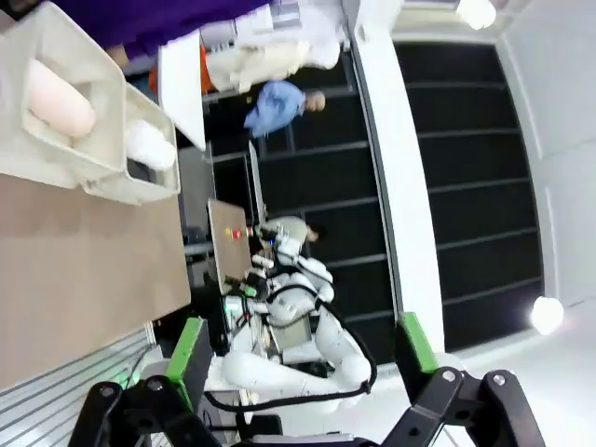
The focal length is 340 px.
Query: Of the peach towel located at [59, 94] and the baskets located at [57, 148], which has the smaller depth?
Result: The baskets.
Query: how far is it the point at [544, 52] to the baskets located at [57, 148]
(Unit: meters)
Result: 5.226 m.
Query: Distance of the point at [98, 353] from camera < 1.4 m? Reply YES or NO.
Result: YES.
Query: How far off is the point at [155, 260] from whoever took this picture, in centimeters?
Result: 91.6 cm.
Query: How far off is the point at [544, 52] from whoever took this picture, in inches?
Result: 128.3 in.
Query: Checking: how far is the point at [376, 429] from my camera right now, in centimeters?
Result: 307.8 cm.
